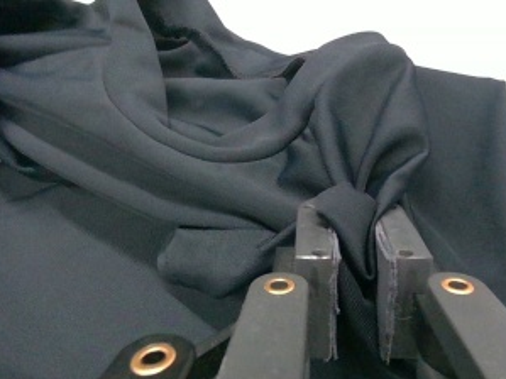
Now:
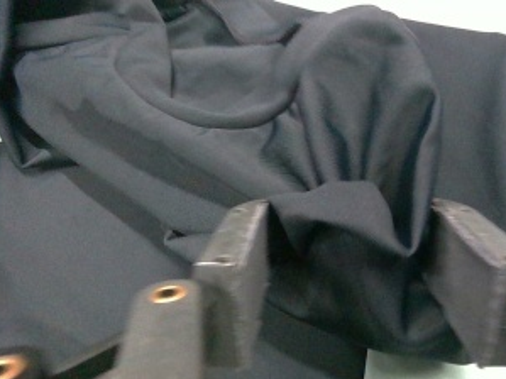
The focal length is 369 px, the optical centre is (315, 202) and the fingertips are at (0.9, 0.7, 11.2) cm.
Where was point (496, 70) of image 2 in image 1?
[491, 111]
